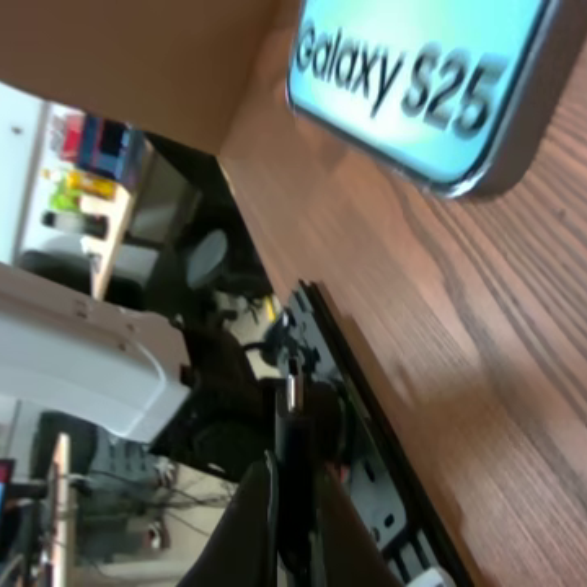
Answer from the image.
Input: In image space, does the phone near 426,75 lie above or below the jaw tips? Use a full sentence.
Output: In the image, the phone near 426,75 is above the jaw tips.
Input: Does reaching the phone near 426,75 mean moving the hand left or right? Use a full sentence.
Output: Horizontally, the phone near 426,75 is offset from the gripper to the right.
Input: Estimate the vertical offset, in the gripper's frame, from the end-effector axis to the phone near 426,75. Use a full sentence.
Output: The up/down offset of the phone near 426,75 from the tool axis, in the gripper's own frame, is 6.8 cm up.
